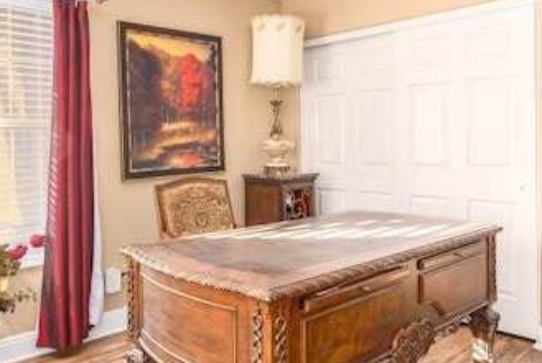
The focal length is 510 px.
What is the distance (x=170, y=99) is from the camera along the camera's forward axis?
11.7 feet

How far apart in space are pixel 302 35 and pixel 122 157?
69.5 inches

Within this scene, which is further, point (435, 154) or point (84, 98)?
point (435, 154)

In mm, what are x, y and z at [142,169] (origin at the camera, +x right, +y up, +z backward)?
(-890, 92, -3438)

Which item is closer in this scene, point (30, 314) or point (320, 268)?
point (320, 268)

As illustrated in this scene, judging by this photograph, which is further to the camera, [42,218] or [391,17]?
[391,17]

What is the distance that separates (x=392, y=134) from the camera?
387 centimetres

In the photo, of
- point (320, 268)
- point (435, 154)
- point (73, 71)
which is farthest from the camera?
point (435, 154)

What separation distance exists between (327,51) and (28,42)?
2.35m

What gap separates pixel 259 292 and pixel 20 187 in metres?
2.05

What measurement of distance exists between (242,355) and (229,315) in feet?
0.40

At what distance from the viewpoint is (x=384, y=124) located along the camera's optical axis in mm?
3925

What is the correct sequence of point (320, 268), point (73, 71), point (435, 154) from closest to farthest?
point (320, 268)
point (73, 71)
point (435, 154)

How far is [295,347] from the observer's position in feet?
5.22

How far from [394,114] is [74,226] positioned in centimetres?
239

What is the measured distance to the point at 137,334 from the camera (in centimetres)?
214

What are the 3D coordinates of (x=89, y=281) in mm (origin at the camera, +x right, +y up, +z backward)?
(-1114, -601, -3095)

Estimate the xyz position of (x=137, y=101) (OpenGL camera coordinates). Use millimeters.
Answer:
(-918, 552, -3374)

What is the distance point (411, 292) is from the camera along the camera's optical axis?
2.06m

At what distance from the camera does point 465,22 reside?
11.1ft

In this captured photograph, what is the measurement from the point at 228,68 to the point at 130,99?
97 centimetres

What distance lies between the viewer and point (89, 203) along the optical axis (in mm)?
3040

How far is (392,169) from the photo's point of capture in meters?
3.91
